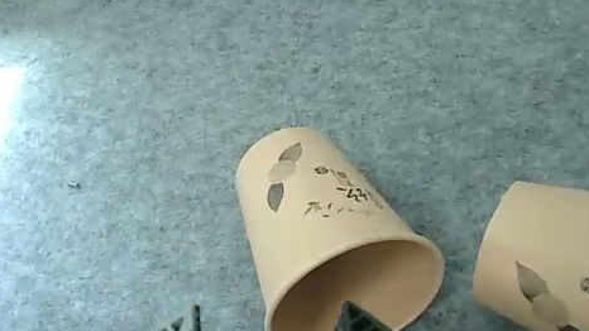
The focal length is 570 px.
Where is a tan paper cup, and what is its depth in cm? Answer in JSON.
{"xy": [330, 234], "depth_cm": 20.3}
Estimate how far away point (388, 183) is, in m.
0.288
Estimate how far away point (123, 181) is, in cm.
33.7
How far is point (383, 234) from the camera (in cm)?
20.1
